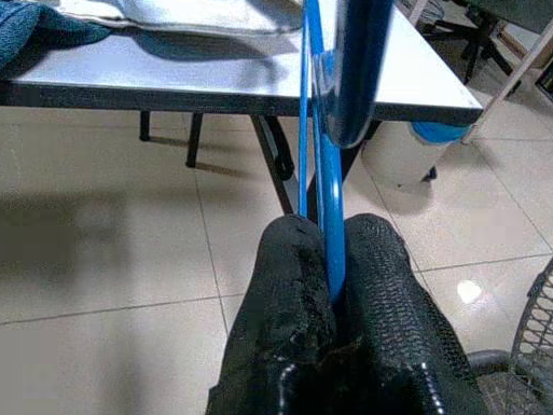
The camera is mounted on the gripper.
(1) How far would I have to move to get from the point at (x=353, y=356) to the point at (x=416, y=8) in a straight line? Use mm.
Solution: ~1205 mm
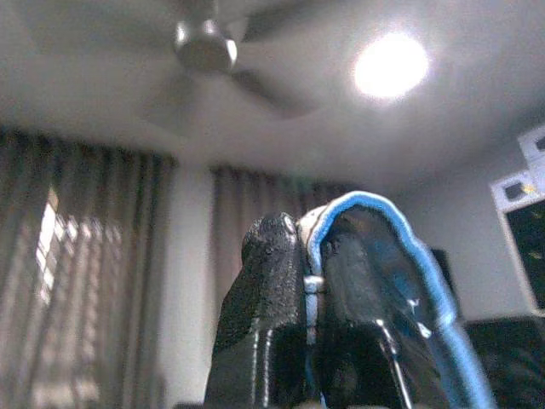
(2) How far would I have to move to get from the point at (x=299, y=260) to the point at (x=406, y=280) in a straight line? Use mm.
Solution: ~38 mm
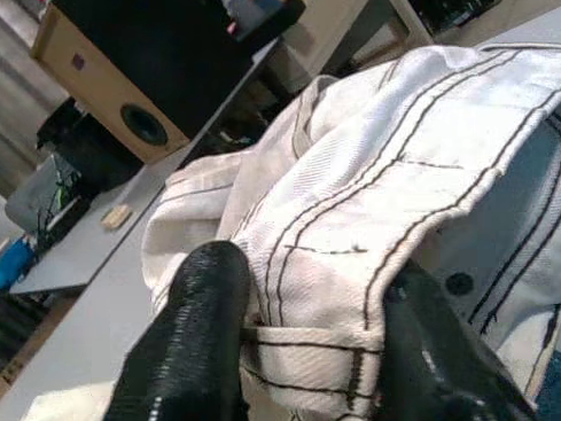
(3) How far would I have to move to get from the point at (x=131, y=121) to the point at (x=389, y=142) in a straight line? Use mm.
Solution: ~913 mm
